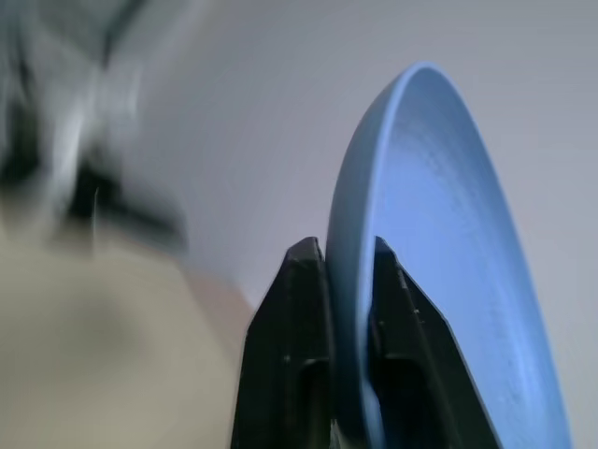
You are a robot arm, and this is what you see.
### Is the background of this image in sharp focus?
No, the background is heavily blurred.

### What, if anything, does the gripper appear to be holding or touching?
A light blue, plate-like object

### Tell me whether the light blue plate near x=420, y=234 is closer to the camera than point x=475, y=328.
yes

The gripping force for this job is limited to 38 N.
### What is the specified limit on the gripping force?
38 N

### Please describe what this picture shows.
A tilted, rounded light blue object resembling a plate or dish is seen close to the camera between dark gripper fingers, with a blurred pale surface and indistinct dark shapes behind it.

